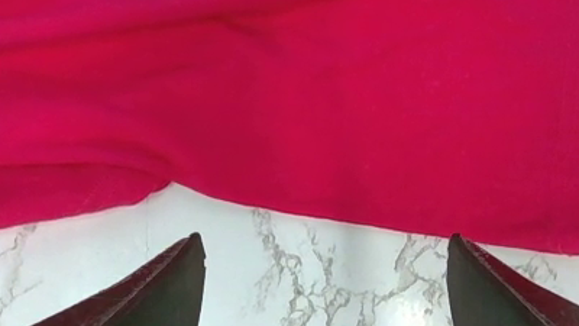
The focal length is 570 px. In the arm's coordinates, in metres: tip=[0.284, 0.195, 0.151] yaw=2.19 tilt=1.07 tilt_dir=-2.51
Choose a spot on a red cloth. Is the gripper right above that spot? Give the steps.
Red cloth: at (336, 21)
Going straight down, the gripper lands at: (331, 271)
Gap right in the picture ≈ 0.003 m
Gap up in the picture ≈ 0.132 m
Picture right, in the arm's axes = (cos(yaw), sin(yaw)) = (cos(2.19), sin(2.19)) = (-0.580, 0.814)
Picture up, in the arm's axes = (-sin(yaw), cos(yaw)) = (-0.814, -0.580)
Move = gap right × picture right + gap up × picture up = 0.003 × (-0.580, 0.814) + 0.132 × (-0.814, -0.580) = (-0.109, -0.074) m
Goal = tip + move = (0.284, 0.195) + (-0.109, -0.074) = (0.175, 0.121) m
Length of the move = √((-0.109)² + (-0.074)²) = 0.132 m
Lined up (within 0.02 m)? 0.132 ≥ 0.02, so no
